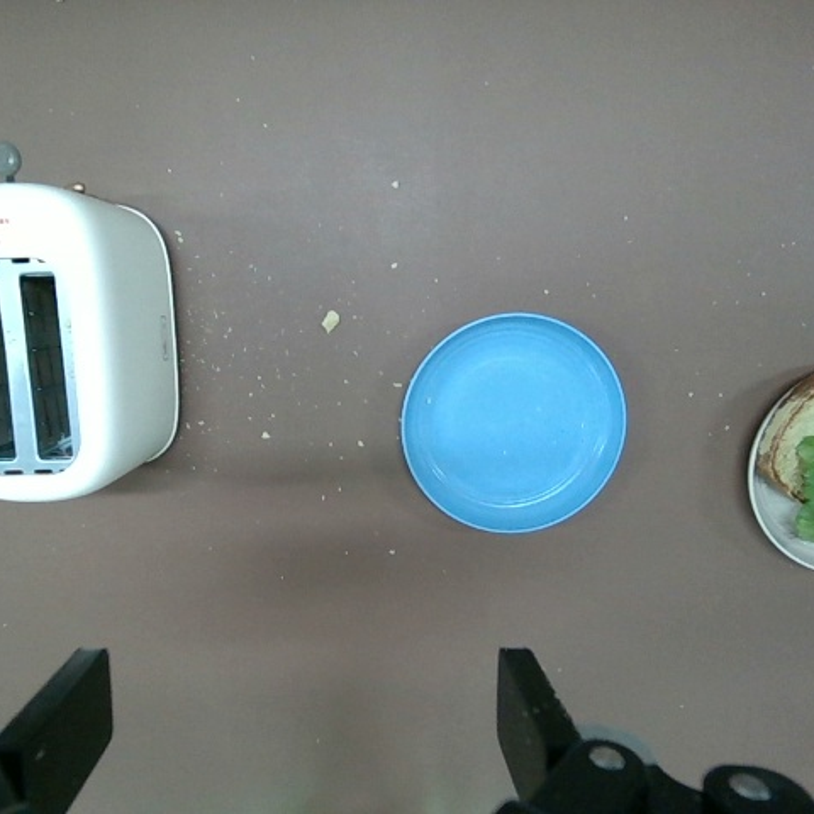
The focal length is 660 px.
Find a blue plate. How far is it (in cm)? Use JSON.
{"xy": [514, 421], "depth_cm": 59.8}
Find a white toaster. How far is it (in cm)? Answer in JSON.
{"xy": [48, 338], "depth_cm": 47.9}
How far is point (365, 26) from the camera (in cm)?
55.2
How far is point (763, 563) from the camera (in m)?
0.615
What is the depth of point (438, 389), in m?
0.594
